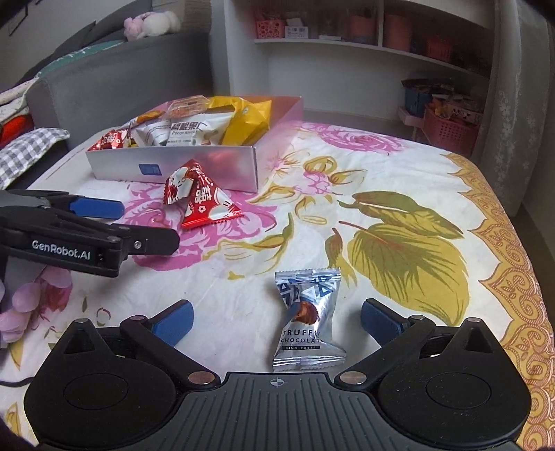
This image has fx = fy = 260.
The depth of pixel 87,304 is 0.149 m.
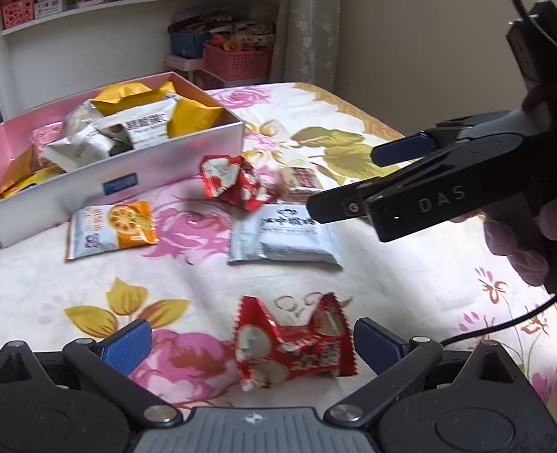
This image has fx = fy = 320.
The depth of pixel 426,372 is 0.075 m.
